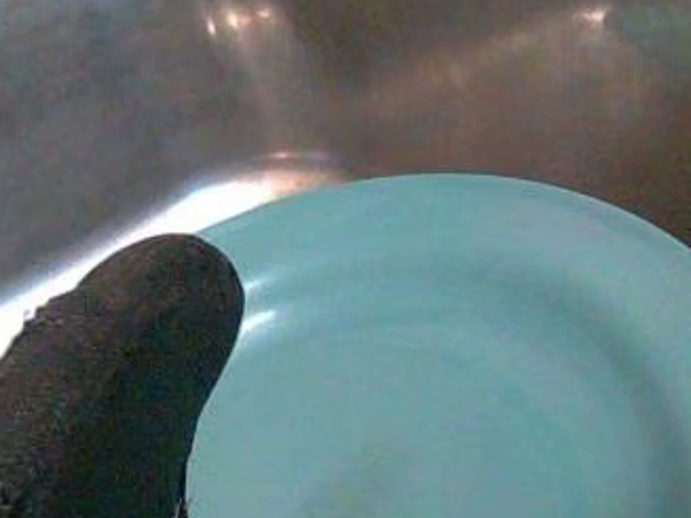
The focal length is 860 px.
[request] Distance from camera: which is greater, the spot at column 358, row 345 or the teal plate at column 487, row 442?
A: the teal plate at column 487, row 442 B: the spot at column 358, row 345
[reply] B: the spot at column 358, row 345
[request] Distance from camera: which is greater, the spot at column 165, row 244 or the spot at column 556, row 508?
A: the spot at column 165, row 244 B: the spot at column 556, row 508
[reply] B: the spot at column 556, row 508
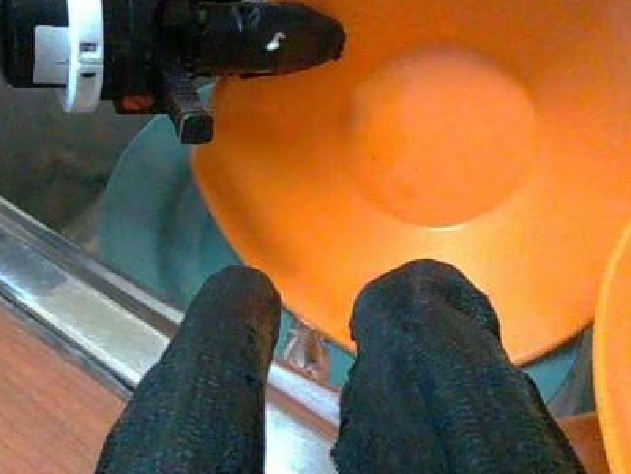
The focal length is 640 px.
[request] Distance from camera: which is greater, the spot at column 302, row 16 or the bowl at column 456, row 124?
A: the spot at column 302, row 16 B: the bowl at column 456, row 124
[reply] B: the bowl at column 456, row 124
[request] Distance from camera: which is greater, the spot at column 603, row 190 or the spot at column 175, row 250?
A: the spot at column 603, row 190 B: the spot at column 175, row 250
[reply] B: the spot at column 175, row 250
